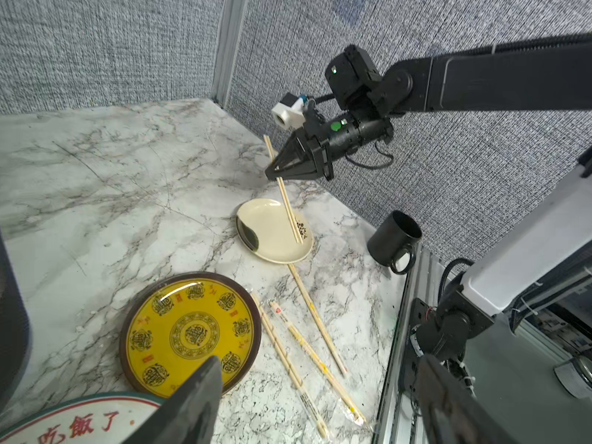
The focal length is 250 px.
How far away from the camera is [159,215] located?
396mm

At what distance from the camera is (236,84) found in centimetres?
73.6

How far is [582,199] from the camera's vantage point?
9.02 inches

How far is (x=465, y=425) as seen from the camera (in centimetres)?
5.6

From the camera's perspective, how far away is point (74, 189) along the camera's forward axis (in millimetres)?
368

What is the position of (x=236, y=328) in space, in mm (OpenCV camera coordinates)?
(-75, 129, 325)

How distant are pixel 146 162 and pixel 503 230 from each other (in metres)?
0.768

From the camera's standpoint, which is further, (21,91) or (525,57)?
(21,91)

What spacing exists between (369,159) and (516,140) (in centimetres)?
30.7

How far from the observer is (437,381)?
0.069m

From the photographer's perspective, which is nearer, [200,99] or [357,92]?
[357,92]

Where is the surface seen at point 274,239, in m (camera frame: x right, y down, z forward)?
(-0.036, 0.030, 0.456)

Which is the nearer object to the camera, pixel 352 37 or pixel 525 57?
pixel 525 57

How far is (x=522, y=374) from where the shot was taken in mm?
486

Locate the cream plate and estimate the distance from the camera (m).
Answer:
[278, 257], 0.434 m

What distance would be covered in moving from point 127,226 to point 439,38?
2.081 ft

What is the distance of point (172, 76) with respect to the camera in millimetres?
628

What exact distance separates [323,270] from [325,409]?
20.5 centimetres
